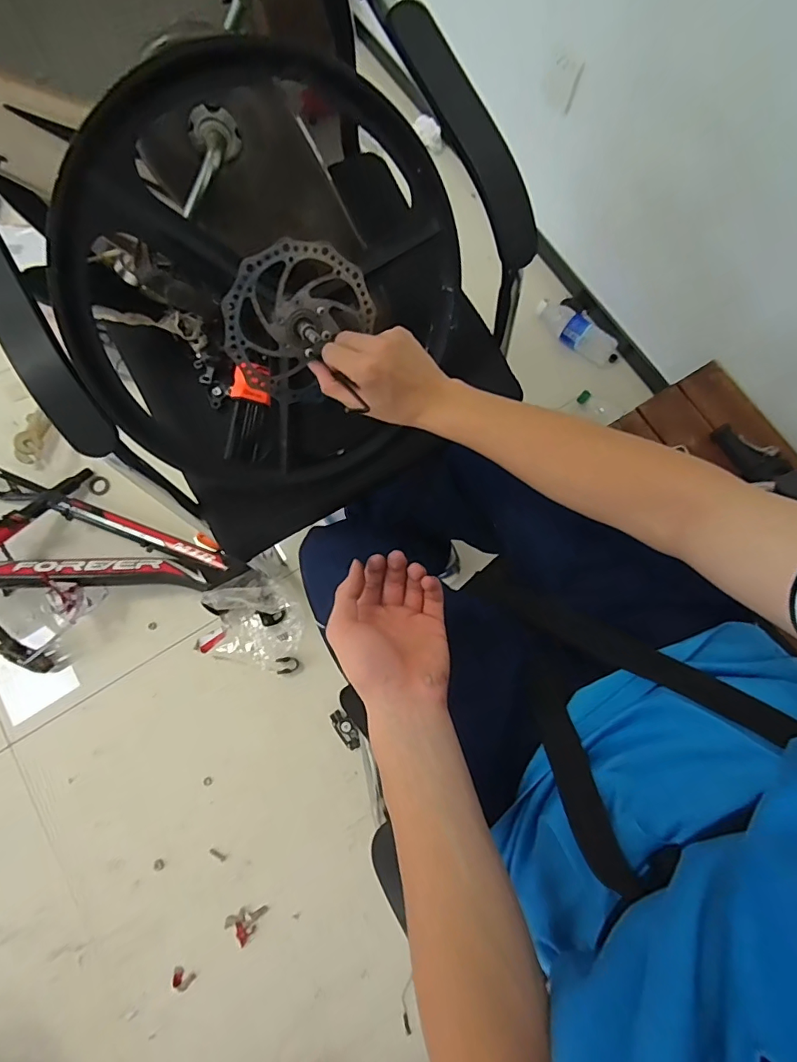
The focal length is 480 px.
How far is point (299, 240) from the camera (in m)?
0.44
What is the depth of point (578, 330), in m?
1.12
